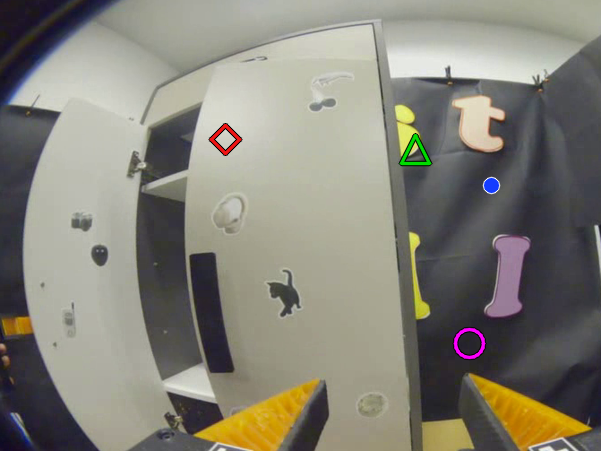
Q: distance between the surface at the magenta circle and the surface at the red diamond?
917mm
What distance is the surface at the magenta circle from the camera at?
720mm
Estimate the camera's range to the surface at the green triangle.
882mm
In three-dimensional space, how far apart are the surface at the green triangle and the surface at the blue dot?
288mm
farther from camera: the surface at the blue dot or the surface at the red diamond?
the surface at the blue dot
